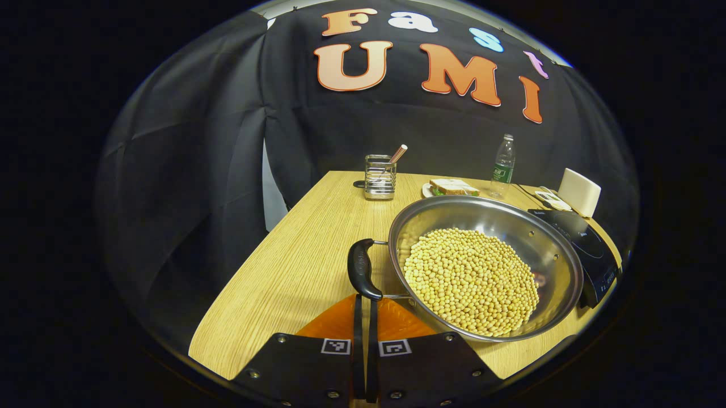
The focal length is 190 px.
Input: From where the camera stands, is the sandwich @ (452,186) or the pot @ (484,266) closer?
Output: pot
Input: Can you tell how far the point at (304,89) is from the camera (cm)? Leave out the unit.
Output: 59.6
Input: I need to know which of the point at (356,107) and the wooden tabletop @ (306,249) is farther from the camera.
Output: point at (356,107)
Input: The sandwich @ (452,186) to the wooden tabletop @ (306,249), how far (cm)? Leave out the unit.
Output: 36.9
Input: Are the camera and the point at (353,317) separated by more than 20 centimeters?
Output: Nope
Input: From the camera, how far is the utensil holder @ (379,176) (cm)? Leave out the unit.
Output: 42.0
